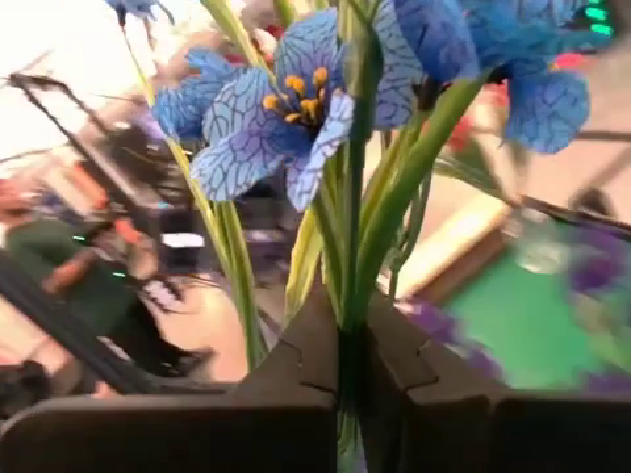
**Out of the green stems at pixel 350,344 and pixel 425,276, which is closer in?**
the green stems at pixel 350,344

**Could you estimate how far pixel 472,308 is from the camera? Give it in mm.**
729 mm

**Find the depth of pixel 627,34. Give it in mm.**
2869 mm

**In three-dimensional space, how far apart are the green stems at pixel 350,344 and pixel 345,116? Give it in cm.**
4.6 cm

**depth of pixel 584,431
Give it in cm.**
3.5 cm

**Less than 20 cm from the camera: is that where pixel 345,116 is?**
yes

